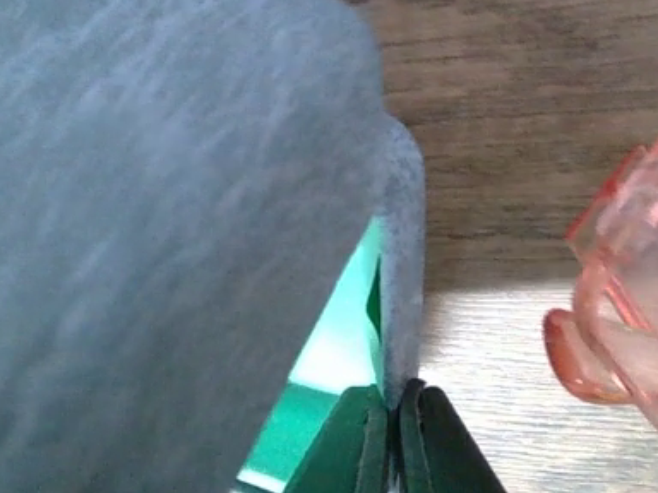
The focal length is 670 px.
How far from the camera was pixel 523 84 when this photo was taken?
9.3 cm

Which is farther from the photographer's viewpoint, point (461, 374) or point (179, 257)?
point (461, 374)

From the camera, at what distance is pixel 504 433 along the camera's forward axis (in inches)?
4.86

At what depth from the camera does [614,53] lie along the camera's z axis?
0.087m

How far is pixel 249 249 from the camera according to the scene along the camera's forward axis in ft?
0.318

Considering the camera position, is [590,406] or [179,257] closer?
[179,257]

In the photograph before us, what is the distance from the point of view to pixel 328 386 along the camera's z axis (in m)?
0.117

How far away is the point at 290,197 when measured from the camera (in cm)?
9.9

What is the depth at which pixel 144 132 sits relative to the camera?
0.098m

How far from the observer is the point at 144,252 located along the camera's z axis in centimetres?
9.4

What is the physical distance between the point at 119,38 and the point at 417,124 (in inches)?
1.85

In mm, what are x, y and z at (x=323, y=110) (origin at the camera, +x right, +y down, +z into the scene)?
(-1, -20, 97)

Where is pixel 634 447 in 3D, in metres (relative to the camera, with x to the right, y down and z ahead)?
(0.054, 0.035, 0.116)

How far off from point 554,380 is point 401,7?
0.068m

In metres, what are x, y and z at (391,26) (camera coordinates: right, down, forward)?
(0.009, -0.032, 0.095)

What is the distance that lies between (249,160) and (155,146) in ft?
0.045

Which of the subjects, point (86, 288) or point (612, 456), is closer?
point (86, 288)

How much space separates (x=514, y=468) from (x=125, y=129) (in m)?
0.091

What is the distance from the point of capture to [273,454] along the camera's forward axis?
0.115m

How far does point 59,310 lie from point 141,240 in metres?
0.014
